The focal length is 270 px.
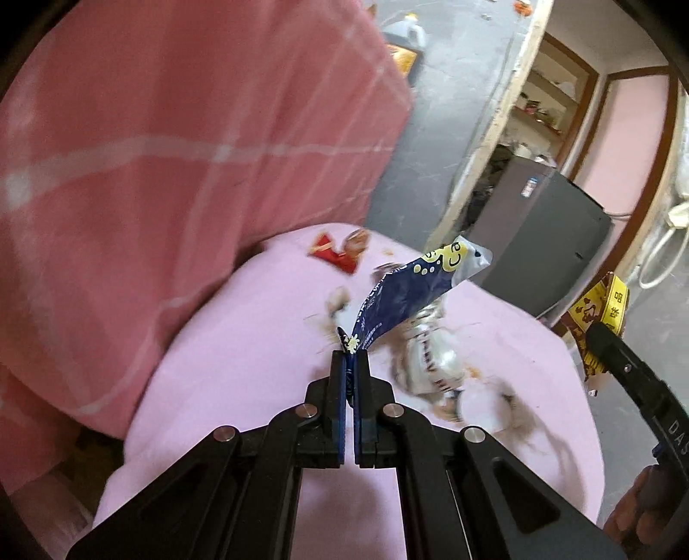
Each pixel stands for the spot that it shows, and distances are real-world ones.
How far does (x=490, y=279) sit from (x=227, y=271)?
1210 mm

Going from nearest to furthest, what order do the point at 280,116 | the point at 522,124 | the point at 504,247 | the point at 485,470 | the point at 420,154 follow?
1. the point at 485,470
2. the point at 280,116
3. the point at 420,154
4. the point at 504,247
5. the point at 522,124

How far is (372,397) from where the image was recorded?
0.280 feet

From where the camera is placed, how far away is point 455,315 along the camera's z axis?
0.917 feet

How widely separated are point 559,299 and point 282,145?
1.456 meters

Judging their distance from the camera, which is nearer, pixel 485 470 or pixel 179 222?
pixel 485 470

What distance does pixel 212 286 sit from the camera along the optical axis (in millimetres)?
186

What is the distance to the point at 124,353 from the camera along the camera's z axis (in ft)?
0.299

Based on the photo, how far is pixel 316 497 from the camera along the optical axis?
0.103m

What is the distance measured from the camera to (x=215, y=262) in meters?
0.170

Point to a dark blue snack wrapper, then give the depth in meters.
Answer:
[409,293], 0.152 meters

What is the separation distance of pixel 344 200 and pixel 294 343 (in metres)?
0.332

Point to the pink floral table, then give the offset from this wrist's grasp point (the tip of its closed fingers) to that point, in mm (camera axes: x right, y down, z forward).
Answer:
(241,344), offset (-68, 1, 29)

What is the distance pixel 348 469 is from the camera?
11.9 cm

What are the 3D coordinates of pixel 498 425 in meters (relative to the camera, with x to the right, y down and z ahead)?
(0.120, 0.107, 0.163)

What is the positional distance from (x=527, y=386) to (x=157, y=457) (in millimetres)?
316

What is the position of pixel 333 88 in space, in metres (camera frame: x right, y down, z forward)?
(-0.010, -0.160, 0.165)

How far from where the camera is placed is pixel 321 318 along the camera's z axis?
0.654ft

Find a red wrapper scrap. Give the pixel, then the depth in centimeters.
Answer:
(333,254), 25.5 centimeters

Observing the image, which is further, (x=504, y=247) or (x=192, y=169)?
(x=504, y=247)

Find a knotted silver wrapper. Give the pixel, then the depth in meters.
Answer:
(430,362), 0.153 meters
